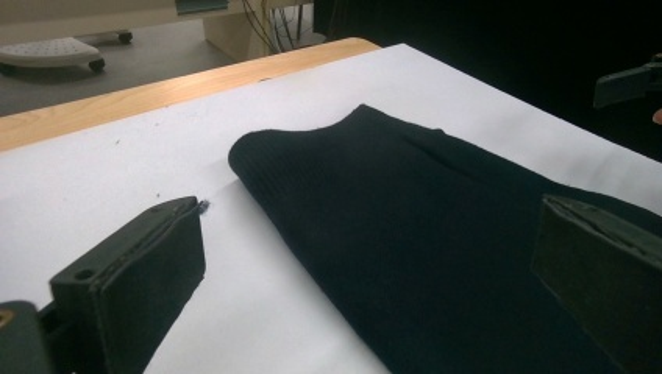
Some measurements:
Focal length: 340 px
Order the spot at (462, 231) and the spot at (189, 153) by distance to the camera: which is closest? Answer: The spot at (462, 231)
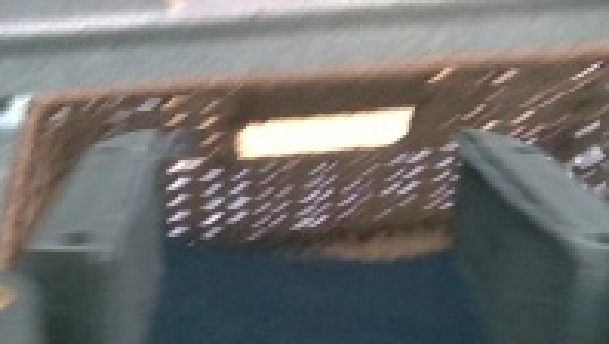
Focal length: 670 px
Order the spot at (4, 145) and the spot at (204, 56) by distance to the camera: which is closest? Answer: The spot at (4, 145)
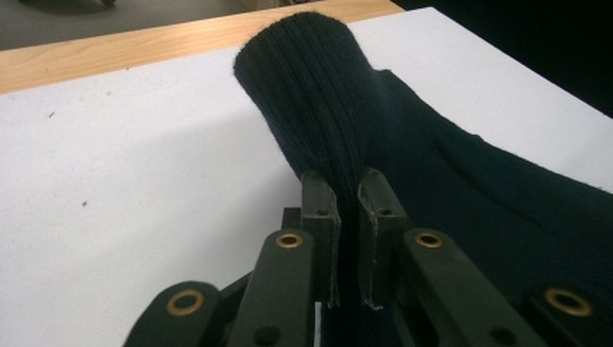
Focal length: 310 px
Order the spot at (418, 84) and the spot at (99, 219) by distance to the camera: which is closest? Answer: The spot at (99, 219)
